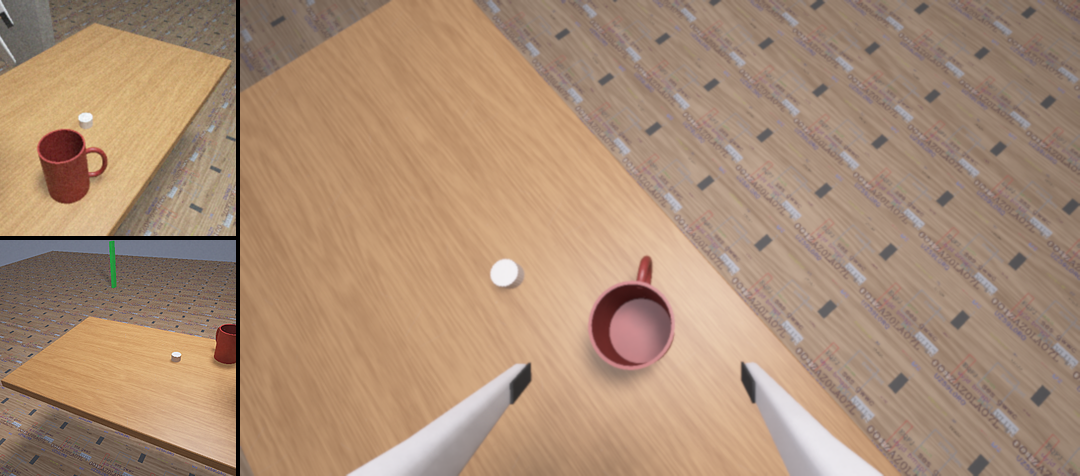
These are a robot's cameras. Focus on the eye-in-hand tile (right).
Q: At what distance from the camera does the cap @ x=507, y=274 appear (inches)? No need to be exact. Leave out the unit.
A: 19
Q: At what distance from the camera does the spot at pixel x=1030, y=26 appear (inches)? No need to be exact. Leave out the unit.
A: 54
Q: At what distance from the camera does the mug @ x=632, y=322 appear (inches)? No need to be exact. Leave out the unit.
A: 19
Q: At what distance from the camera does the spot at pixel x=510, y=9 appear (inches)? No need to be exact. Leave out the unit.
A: 58
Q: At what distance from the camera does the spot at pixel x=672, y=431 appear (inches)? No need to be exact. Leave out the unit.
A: 17
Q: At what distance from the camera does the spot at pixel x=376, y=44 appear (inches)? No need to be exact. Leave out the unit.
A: 24
